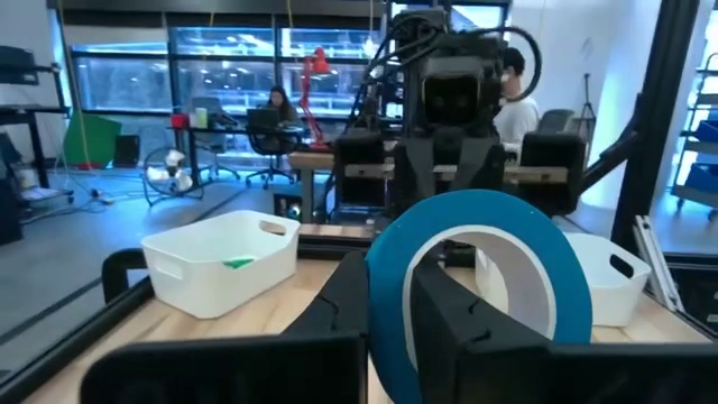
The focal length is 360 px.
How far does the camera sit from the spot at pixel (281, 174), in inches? 163.4 in
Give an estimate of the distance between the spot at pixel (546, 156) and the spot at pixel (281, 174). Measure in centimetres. 403.9 cm
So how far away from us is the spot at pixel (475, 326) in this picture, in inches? 2.5 in
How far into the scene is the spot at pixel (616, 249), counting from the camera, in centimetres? 52.7 cm
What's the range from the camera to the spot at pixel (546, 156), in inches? 10.3 in
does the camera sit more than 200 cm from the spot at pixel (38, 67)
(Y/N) Y
